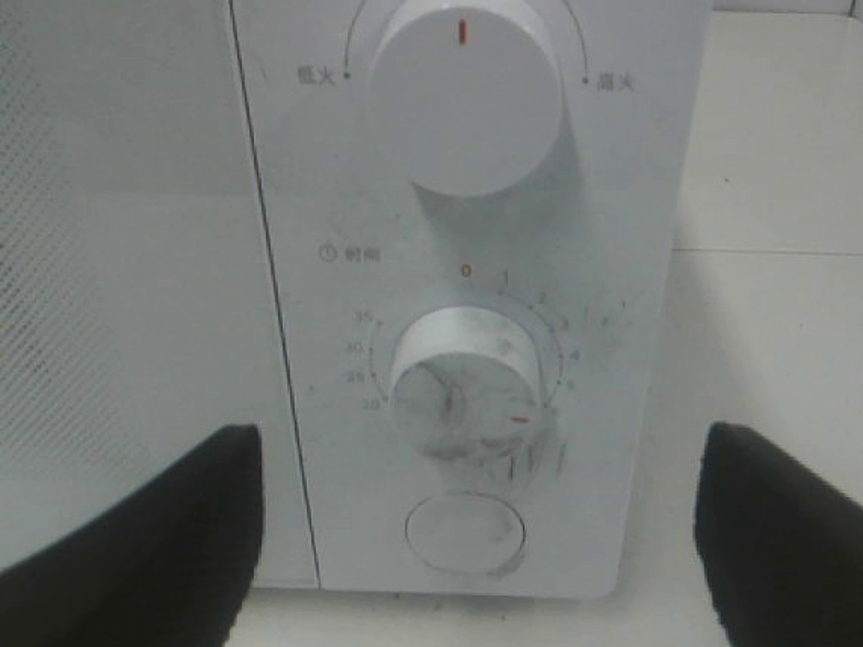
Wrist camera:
> After turning the picture upside down, would the power knob end up nearer the top edge than the round button at x=466, y=532?
no
> Treating the picture as a map oriented with north at the top, which is further south: the power knob or the round button at x=466, y=532?
the round button
> Relative to the power knob, does the round button at x=466, y=532 belong to the foreground or the background of the shot?
the background
> With a depth crop keeping only points closer than some threshold, which of the power knob or the round button at x=466, y=532 could be kept while the other is removed?
the power knob
